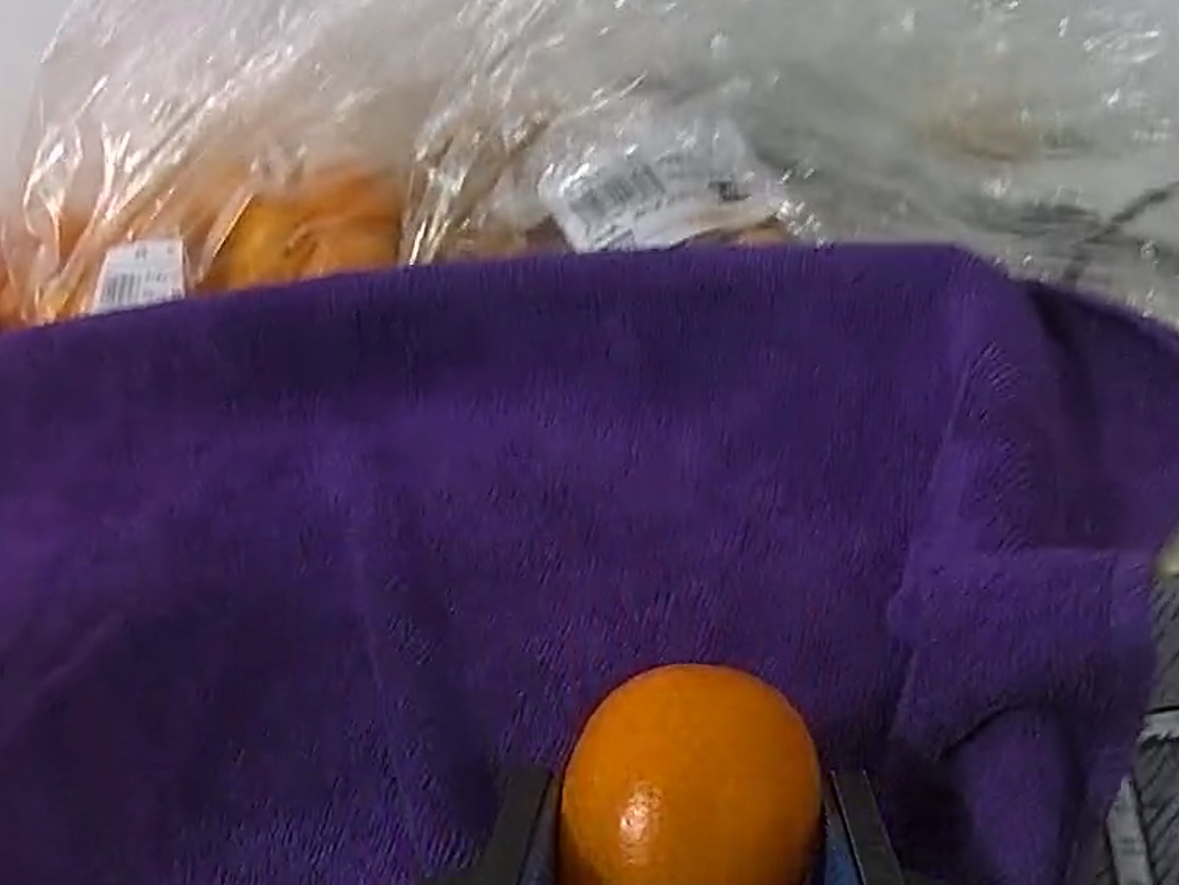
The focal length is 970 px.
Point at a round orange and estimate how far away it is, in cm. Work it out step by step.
Location: (691, 776)
Endpoints: (559, 838), (816, 838)
Size in the image = 816 − 559 = 257 px
True size ≈ 2.9 cm
Depth = focal length × true size / size in the image = 970 × 2.9 / 257 = 10.9 cm
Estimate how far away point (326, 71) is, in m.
0.283
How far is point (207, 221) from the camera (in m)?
0.276
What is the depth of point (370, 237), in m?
0.279
